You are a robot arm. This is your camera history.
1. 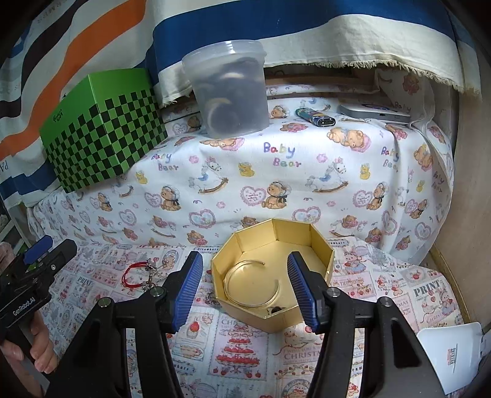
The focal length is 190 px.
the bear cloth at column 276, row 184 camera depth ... 0.20 metres
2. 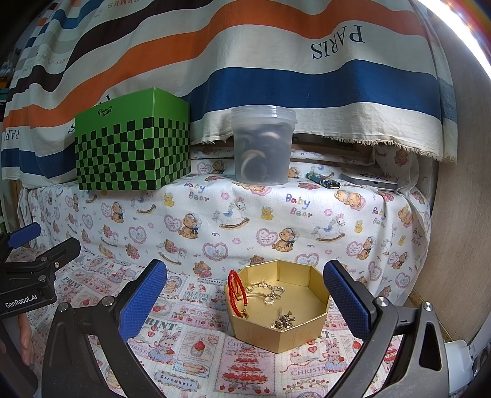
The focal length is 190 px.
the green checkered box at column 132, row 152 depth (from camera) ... 0.20 metres
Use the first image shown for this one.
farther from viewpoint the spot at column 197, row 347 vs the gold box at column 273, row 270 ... the gold box at column 273, row 270
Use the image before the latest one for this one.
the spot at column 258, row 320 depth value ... 0.14 metres
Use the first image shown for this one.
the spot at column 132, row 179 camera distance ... 0.21 metres
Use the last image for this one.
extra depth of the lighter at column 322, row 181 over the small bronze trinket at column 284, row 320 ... 0.08 metres
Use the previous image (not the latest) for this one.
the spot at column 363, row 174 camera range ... 0.18 metres
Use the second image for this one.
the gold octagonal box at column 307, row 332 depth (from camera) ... 0.14 metres
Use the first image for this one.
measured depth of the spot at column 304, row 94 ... 0.24 metres
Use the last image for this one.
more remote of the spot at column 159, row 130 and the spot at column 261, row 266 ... the spot at column 261, row 266
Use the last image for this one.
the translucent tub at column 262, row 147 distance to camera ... 0.23 metres
